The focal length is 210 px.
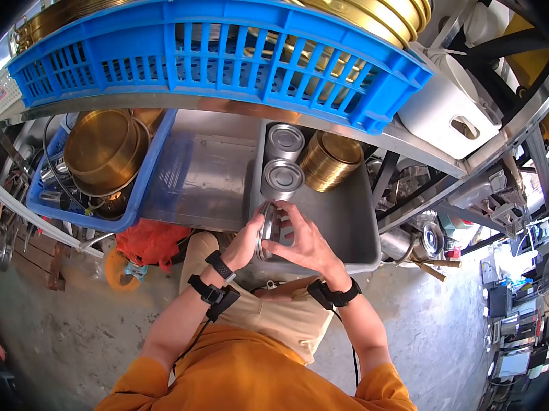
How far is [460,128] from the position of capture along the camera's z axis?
0.24 m

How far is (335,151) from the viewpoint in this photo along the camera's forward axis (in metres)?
0.64

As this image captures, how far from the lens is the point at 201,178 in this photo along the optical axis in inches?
25.89

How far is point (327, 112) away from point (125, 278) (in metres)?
1.23

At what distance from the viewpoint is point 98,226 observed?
35.4 centimetres

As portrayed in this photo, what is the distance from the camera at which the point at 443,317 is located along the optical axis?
1.20 meters

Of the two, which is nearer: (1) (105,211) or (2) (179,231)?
(1) (105,211)

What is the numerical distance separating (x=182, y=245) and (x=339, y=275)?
73.4cm

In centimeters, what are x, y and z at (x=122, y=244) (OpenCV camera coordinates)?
(-63.6, 16.2, 70.0)

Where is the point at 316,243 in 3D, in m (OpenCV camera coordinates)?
(0.075, 0.067, 0.366)

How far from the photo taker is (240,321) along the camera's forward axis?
1.708 ft

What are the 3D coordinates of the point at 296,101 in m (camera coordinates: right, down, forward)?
(0.022, -0.106, 0.195)

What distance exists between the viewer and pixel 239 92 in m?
0.18

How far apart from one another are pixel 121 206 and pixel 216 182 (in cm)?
31.0

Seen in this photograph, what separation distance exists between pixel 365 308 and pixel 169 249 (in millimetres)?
742

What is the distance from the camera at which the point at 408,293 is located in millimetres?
1218

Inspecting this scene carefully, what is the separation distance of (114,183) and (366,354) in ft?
2.35

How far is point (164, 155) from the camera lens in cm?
65.5

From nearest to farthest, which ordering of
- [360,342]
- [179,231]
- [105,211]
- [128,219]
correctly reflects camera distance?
[360,342] → [128,219] → [105,211] → [179,231]

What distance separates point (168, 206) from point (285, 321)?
1.699ft

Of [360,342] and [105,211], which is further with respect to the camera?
[105,211]

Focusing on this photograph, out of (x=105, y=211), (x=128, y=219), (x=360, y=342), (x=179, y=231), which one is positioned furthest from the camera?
(x=179, y=231)
